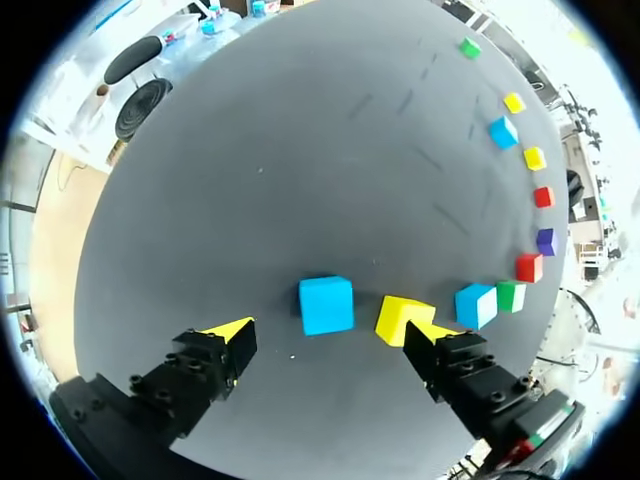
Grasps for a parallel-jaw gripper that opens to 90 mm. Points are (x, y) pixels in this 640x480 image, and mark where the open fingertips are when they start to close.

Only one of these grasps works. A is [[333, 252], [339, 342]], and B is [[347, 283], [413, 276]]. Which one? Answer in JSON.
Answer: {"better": "A", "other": "finger_hits_object"}

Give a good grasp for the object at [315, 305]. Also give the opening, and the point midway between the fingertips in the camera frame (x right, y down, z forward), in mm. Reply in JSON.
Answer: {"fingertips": [[283, 303], [360, 296]], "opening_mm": 52, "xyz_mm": [-4, 38, 138]}

